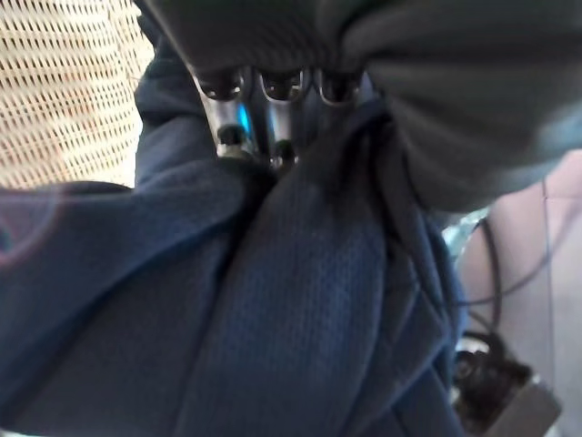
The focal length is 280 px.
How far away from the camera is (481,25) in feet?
0.131

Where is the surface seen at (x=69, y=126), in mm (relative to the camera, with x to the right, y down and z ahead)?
(-216, -103, 271)

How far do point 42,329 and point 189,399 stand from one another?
34 mm

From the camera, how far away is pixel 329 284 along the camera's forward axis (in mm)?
69

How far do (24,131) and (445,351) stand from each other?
0.339 m

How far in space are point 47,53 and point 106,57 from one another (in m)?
0.054

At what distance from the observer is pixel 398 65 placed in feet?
0.177

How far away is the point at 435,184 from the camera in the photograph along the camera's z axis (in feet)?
0.237

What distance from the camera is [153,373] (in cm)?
6.5

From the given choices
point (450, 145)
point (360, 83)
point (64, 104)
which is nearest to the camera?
point (450, 145)

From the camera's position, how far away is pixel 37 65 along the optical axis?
0.238 meters

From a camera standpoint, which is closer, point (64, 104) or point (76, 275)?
point (76, 275)

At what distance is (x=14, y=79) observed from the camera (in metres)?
0.227

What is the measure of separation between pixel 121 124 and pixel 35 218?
305 mm

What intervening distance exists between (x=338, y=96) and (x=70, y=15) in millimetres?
305

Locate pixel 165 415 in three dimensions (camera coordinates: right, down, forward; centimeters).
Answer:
(-2.9, 4.0, 6.4)

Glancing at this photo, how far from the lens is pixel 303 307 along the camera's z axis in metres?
0.067

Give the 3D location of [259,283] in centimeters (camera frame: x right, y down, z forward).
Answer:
(-0.9, 1.2, 6.9)

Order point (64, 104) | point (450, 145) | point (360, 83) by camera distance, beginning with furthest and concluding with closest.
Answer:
point (64, 104)
point (360, 83)
point (450, 145)

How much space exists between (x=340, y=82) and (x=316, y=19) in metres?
0.027

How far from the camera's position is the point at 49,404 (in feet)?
0.203

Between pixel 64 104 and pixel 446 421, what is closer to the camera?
pixel 446 421

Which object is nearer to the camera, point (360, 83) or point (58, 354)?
point (58, 354)
